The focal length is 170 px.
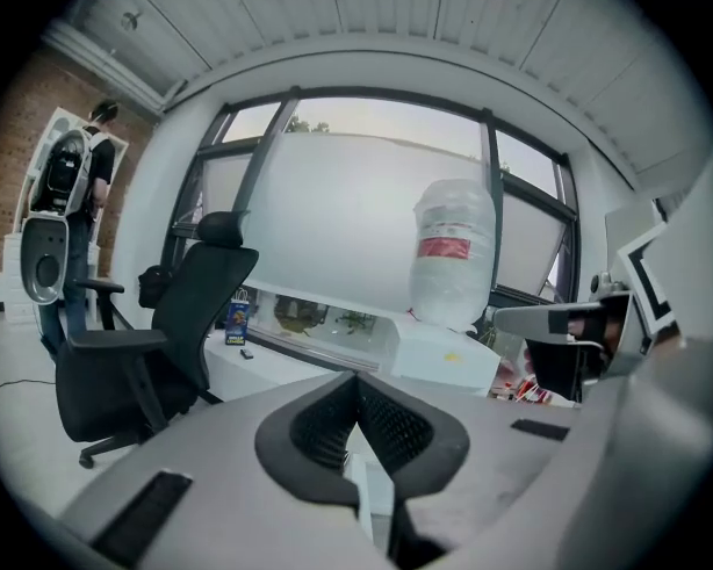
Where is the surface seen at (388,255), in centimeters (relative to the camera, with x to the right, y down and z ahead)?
(19.1, -17.4, 103.0)

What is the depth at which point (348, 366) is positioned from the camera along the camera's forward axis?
3.315 feet

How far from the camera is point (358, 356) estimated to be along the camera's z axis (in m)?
1.085

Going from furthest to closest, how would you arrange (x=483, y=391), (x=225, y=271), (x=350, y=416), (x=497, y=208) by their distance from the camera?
(x=497, y=208)
(x=225, y=271)
(x=483, y=391)
(x=350, y=416)

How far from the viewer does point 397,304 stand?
1.029m

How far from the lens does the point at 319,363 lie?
3.341 feet

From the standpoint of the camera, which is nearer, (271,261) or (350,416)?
(350,416)

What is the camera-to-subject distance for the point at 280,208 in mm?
1123

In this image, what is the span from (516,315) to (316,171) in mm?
1336

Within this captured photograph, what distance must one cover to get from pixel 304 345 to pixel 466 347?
3.268ft

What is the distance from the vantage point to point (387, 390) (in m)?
0.078

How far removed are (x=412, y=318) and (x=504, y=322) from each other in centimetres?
43.5

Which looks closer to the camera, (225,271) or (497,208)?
(225,271)

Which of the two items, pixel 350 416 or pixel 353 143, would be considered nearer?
pixel 350 416

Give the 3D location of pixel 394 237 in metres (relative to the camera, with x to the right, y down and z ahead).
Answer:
(0.227, -0.287, 1.023)

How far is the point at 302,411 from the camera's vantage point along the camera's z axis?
0.059 metres

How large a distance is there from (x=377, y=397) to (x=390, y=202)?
112.2 cm

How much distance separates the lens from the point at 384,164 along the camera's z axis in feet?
3.371

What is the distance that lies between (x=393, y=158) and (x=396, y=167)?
0.267ft

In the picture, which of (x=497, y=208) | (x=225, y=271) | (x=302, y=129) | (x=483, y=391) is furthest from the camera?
(x=302, y=129)

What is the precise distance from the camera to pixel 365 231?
1.047 metres

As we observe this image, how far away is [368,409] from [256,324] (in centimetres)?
138.1

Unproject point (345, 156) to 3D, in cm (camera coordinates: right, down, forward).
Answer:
(-7.5, -90.1, 106.3)
